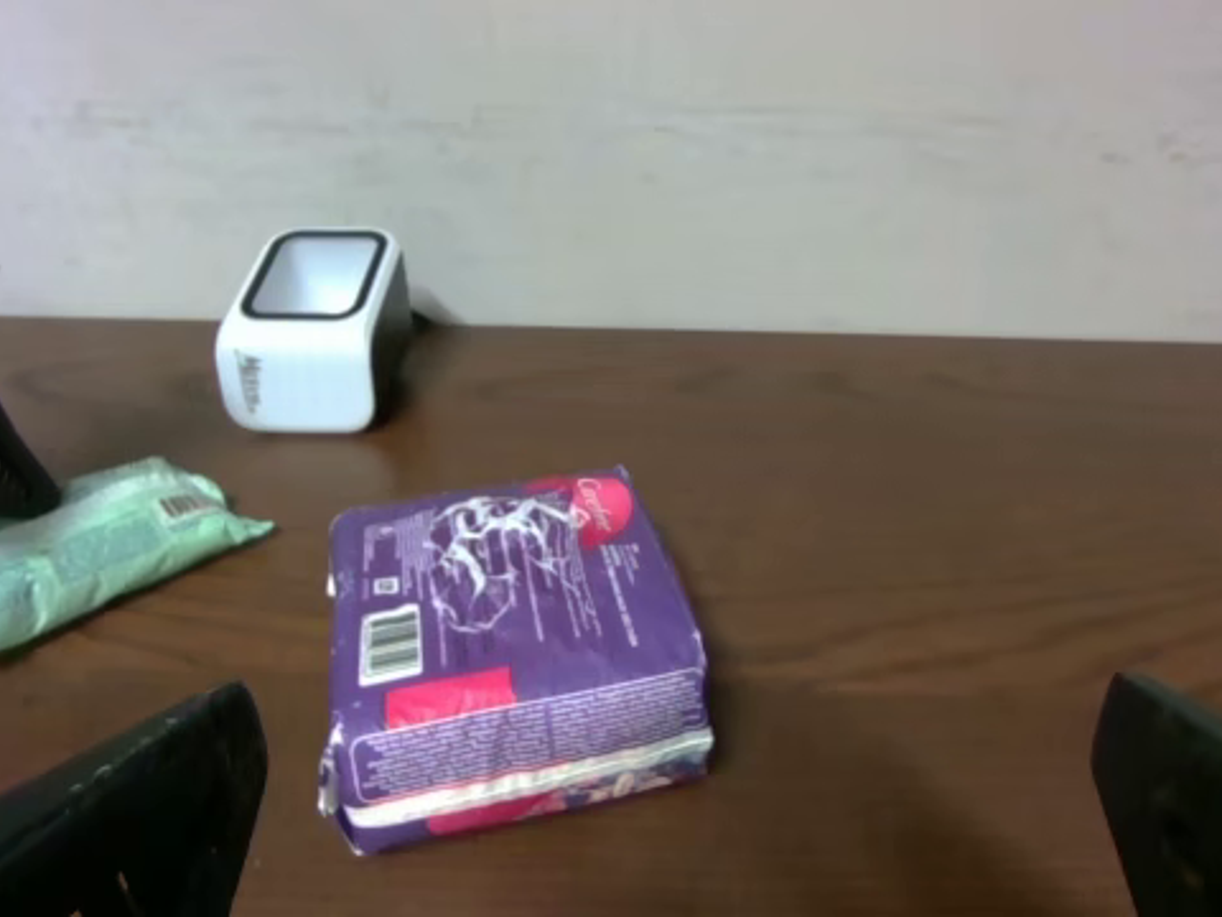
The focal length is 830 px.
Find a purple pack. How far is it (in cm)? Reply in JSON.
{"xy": [518, 663], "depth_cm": 23.9}
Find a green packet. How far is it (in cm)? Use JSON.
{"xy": [21, 574], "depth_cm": 32.0}
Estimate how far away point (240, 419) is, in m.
0.463
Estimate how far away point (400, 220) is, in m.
0.564
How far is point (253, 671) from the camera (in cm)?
32.1
